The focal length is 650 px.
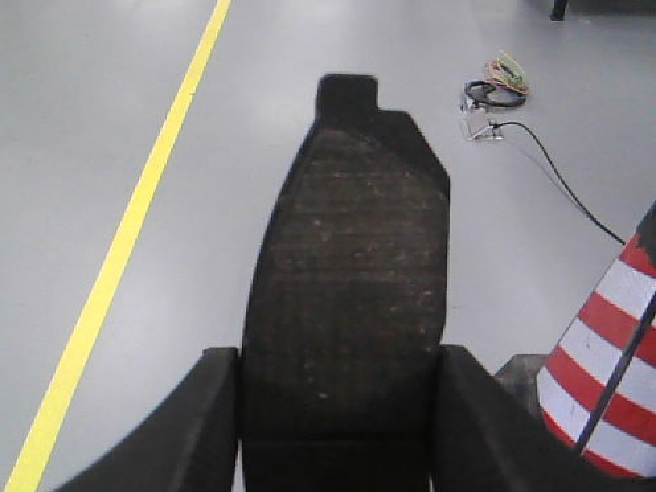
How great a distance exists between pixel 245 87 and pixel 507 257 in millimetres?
1094

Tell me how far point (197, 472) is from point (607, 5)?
122.07 inches

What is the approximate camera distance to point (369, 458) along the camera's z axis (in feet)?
0.429

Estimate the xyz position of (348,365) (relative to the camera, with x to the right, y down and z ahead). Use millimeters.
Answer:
(5, 26, 144)

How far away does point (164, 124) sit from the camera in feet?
6.629

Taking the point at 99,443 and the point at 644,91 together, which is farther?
the point at 644,91

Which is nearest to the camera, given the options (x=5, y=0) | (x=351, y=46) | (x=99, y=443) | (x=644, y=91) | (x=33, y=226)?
(x=99, y=443)

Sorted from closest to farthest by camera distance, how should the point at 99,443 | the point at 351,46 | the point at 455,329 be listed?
the point at 99,443 < the point at 455,329 < the point at 351,46

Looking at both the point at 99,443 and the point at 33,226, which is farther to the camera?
the point at 33,226

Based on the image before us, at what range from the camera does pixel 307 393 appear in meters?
0.160

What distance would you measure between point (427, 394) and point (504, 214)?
5.397ft

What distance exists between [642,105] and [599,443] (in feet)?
4.876

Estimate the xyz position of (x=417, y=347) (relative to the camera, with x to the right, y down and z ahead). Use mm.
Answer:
(17, 19, 122)

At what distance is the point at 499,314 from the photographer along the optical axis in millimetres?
1460

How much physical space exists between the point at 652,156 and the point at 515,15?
1.036 m

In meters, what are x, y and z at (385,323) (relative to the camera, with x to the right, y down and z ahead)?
(0.012, 0.016, 0.131)

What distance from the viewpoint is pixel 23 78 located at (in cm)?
223.8

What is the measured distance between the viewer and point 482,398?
0.332 ft

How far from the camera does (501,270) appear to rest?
1.562 m

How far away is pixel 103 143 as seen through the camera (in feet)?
6.364

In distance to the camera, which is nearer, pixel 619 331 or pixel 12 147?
pixel 619 331

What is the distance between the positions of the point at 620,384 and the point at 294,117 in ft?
4.501

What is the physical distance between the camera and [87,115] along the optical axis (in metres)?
2.060
